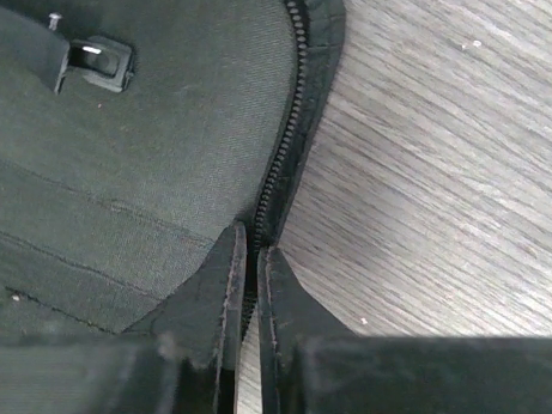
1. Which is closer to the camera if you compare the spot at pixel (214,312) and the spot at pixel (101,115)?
spot at pixel (214,312)
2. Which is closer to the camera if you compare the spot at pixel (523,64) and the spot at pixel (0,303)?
spot at pixel (523,64)
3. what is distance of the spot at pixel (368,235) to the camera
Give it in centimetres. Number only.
14.9
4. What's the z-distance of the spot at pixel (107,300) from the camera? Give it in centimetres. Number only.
15.9
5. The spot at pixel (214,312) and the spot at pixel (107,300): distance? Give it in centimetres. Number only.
8.0
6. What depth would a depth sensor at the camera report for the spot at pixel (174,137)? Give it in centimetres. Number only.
14.6
